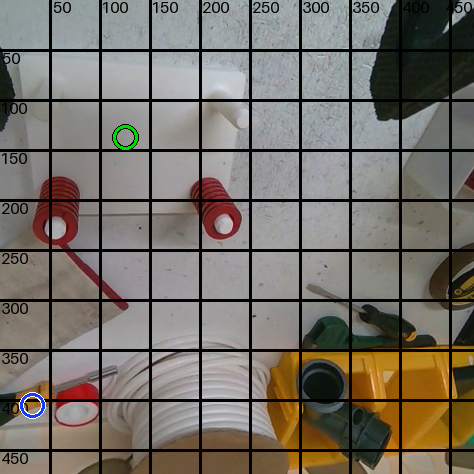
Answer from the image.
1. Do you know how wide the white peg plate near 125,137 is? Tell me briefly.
It measures about 6.2 inches.
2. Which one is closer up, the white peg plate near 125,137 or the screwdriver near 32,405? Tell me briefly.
Should be the white peg plate.
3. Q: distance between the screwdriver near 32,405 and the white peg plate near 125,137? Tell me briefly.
Around 12.2 inches.
